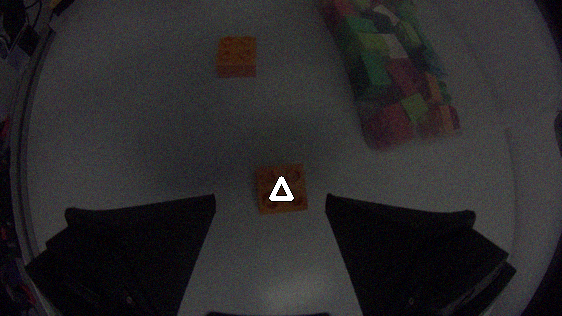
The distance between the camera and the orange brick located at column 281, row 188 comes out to 5 inches.
